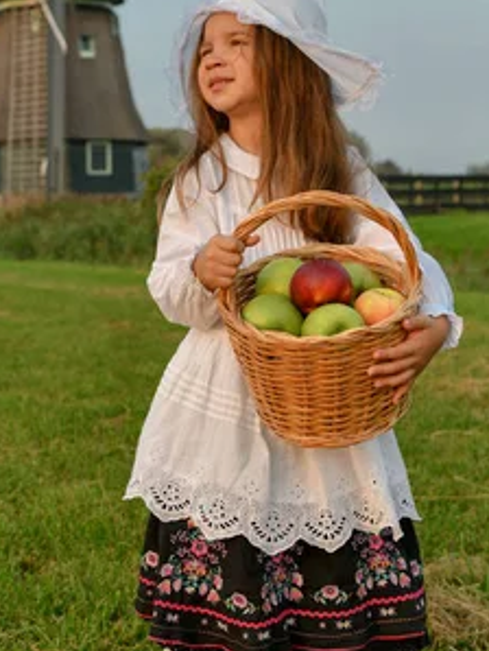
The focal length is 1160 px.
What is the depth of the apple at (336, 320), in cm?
197.4
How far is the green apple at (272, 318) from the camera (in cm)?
202.0
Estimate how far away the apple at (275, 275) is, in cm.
209.3
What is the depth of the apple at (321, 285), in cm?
202.0
